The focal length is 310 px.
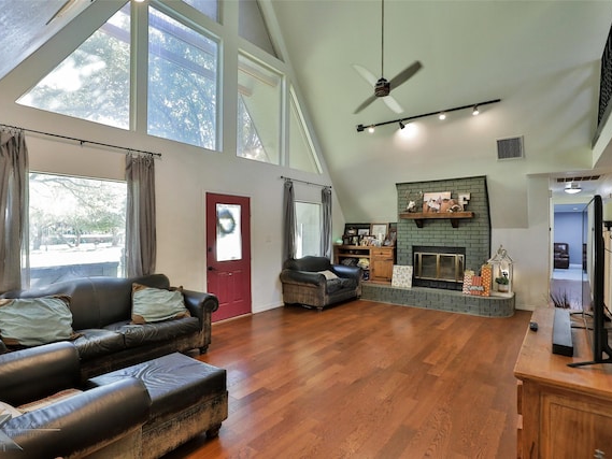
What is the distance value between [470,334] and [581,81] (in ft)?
11.9

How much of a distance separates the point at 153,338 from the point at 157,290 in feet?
2.03

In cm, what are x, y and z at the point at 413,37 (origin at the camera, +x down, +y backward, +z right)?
(-277, -448, 155)

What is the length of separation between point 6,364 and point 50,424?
884 mm

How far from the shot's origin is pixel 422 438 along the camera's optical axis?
210 centimetres

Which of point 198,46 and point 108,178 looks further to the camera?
point 198,46

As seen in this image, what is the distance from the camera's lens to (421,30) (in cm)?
437

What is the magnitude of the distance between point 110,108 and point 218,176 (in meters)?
1.58

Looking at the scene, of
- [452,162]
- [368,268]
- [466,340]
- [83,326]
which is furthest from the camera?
[368,268]

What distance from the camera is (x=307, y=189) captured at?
6.50 metres

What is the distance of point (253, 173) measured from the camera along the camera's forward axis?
5389mm

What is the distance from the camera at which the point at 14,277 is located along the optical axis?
304 cm

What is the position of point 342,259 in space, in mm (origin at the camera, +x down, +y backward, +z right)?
(723, -7531, 888)

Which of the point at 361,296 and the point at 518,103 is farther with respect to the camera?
the point at 361,296

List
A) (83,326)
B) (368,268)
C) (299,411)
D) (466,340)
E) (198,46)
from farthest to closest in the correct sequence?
(368,268) → (198,46) → (466,340) → (83,326) → (299,411)

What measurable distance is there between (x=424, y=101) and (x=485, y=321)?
3.66 m

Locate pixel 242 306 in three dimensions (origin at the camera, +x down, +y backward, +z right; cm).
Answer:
(127, -521, -104)

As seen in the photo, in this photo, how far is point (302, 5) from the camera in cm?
515

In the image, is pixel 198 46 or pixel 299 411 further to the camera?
pixel 198 46

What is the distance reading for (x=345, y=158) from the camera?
6.70 metres

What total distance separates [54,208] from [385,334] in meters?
4.18

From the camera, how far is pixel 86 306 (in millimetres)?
3282

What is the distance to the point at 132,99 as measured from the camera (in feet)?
13.0
